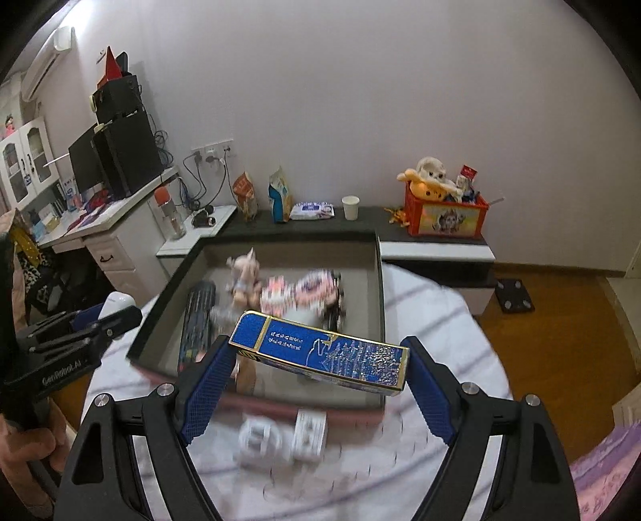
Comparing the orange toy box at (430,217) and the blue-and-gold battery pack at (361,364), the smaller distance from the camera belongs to the blue-and-gold battery pack.
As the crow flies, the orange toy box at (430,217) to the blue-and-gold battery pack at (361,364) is 36 inches.
